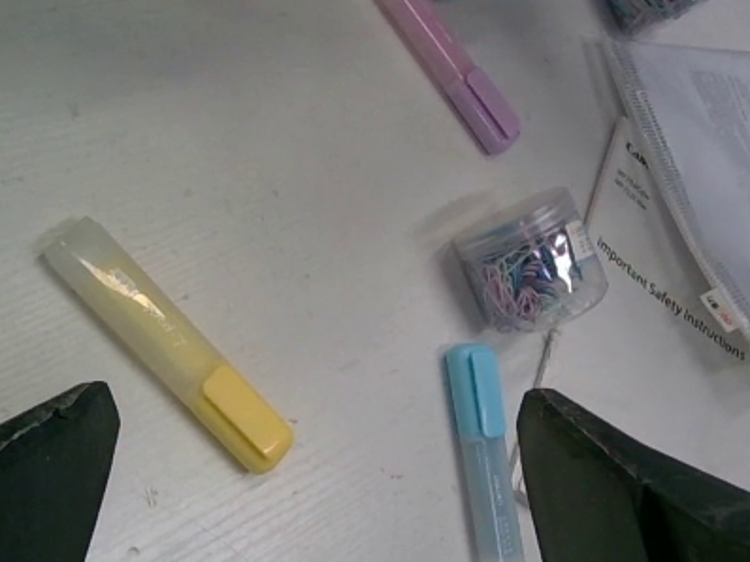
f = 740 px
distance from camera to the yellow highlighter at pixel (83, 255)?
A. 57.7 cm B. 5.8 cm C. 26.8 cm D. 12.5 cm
C.

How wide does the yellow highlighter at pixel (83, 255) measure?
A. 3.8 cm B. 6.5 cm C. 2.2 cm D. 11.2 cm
C.

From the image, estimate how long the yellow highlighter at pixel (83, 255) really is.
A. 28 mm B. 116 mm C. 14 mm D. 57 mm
B.

